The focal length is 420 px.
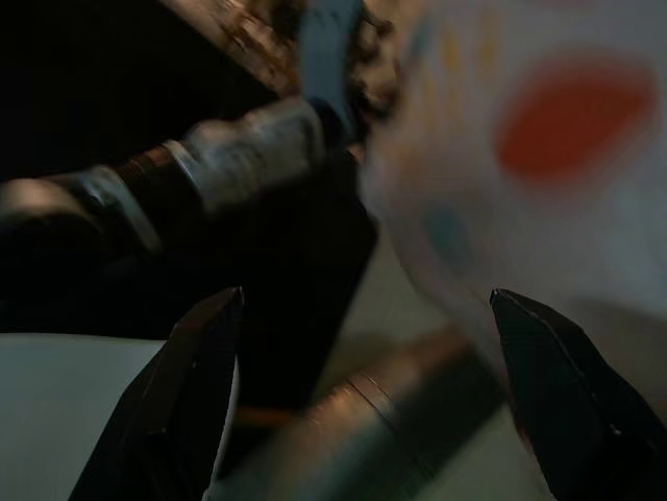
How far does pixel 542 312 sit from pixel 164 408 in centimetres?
7.8

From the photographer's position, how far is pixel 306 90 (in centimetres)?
30.2

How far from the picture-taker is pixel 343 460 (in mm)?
277

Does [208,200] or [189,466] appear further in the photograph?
[208,200]

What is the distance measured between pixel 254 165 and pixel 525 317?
0.22 metres

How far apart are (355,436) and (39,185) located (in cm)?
24.3

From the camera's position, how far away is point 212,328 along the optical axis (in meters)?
0.09

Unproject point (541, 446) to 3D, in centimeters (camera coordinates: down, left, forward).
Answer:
(3.7, -3.8, 7.7)

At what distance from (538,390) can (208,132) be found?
244mm

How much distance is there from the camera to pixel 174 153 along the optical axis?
0.26 m

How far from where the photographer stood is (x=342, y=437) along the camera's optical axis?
0.29 metres

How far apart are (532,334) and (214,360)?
6.9cm

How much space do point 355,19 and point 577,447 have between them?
0.781 ft

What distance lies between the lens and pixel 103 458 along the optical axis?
0.06 metres

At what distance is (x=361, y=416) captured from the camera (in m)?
0.30

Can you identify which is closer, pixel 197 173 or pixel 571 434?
pixel 571 434

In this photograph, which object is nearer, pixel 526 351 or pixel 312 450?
pixel 526 351

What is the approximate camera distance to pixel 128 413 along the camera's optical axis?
6.8 centimetres

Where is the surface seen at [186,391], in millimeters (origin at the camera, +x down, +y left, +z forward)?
(25, 25, 71)

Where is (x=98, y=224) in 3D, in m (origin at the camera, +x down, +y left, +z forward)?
(-0.011, 0.127, 0.227)

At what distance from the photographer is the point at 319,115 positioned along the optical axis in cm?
29.0
